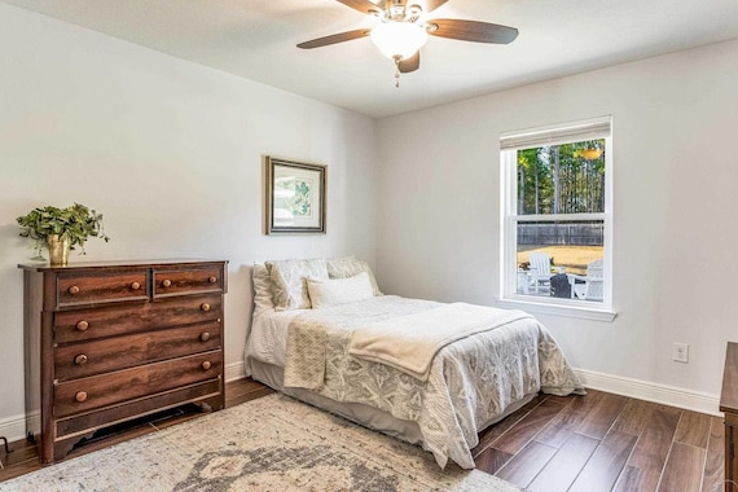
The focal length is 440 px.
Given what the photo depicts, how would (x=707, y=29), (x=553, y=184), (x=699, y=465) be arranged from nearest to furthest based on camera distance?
(x=699, y=465)
(x=707, y=29)
(x=553, y=184)

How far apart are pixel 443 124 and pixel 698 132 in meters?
1.96

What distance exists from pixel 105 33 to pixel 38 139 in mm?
786

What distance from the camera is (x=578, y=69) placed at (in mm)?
3225

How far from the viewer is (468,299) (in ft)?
13.0

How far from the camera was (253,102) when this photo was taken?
3536 millimetres

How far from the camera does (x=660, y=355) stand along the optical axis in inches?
118

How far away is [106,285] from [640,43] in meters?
3.46

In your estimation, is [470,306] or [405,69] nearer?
[405,69]

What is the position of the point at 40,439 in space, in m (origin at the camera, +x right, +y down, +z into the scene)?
(-1.65, 0.97, 2.19)

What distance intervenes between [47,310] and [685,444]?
3386mm

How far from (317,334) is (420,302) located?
107 centimetres

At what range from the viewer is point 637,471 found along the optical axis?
2124 mm

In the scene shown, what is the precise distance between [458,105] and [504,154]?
0.65 metres

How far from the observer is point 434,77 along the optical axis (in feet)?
11.1

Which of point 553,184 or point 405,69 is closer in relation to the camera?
point 405,69

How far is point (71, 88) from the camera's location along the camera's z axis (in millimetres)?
2610

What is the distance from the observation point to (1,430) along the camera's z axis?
7.80 feet

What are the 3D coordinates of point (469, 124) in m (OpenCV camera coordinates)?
(0.90, -1.08, 3.93)

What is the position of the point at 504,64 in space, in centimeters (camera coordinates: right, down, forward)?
(96, -129, 312)

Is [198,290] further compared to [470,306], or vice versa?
[470,306]

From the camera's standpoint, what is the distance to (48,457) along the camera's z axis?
214 centimetres

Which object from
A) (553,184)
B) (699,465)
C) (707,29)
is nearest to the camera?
(699,465)
